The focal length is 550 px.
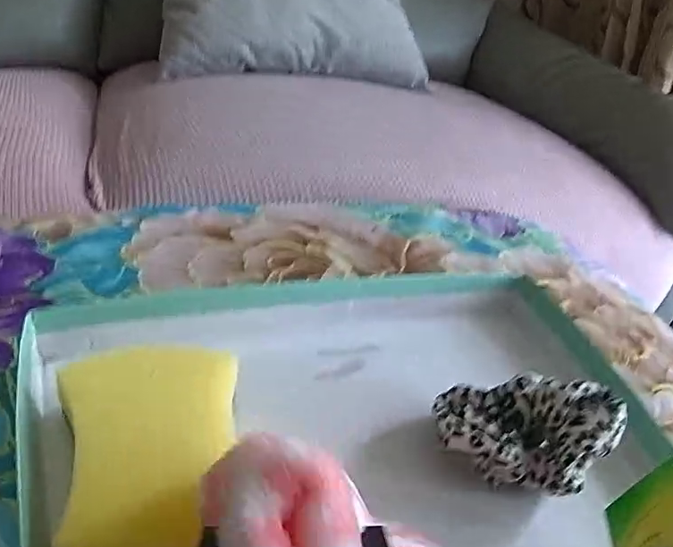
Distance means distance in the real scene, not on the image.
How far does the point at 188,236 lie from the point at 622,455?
298mm

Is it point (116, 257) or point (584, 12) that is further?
point (584, 12)

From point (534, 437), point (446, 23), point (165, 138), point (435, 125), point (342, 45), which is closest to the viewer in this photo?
point (534, 437)

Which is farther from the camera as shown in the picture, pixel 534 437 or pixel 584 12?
pixel 584 12

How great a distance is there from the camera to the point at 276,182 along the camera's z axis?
476mm

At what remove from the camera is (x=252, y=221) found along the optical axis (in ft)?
1.28

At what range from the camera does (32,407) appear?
19.8 centimetres

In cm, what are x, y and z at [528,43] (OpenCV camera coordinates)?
(40.2, -50.2, 104.2)

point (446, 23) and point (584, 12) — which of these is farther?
point (584, 12)

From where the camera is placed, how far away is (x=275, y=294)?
10.83 inches

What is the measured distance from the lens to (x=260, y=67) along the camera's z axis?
2.404 ft

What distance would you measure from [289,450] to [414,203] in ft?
1.31

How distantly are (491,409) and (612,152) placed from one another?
2.495 feet

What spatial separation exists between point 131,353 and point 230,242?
0.16 metres

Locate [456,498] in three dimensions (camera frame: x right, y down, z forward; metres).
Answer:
(0.054, 0.095, 0.220)

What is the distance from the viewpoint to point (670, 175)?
0.75 m

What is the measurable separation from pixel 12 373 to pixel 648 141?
0.93m

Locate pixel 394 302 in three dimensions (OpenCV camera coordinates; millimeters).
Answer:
(33, 16, 308)

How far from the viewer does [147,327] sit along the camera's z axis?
0.824ft

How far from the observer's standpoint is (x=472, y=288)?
0.33 m

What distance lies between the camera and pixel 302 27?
2.434ft

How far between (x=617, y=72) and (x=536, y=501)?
3.234ft

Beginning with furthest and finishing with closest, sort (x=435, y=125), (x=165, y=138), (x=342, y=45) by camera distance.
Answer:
(x=342, y=45) > (x=435, y=125) > (x=165, y=138)
